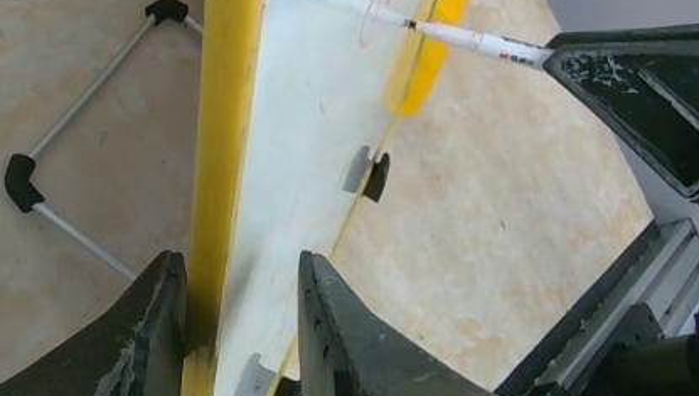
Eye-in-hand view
[request] quick q: the spot at pixel (108, 393) farther from cam than the spot at pixel (91, 4)?
Options: No | Yes
[reply] No
[request] how far away is the spot at pixel (588, 213) from the camera in this shot
Options: 0.413 m | 0.687 m
[reply] 0.687 m
[request] which one closer to camera, the spot at pixel (629, 159) or the spot at pixel (455, 203)?
Options: the spot at pixel (455, 203) | the spot at pixel (629, 159)
[reply] the spot at pixel (455, 203)
[request] I'm trying to figure out if the spot at pixel (140, 361) or the spot at pixel (656, 332) is closer to the camera. Which?
Options: the spot at pixel (140, 361) | the spot at pixel (656, 332)
[reply] the spot at pixel (140, 361)
[request] how far is the spot at pixel (629, 159) from the spot at pixel (91, 4) in real life
Options: 1.036 m | 0.612 m
[reply] 0.612 m
[request] Find the real distance, not the image one, between the spot at pixel (656, 332) and the spot at pixel (140, 361).
Options: 1.319 m | 0.657 m
[reply] 0.657 m
[request] how far is the spot at pixel (455, 203) from the spot at pixel (588, 213) in real life
Options: 0.206 m | 0.108 m
[reply] 0.206 m
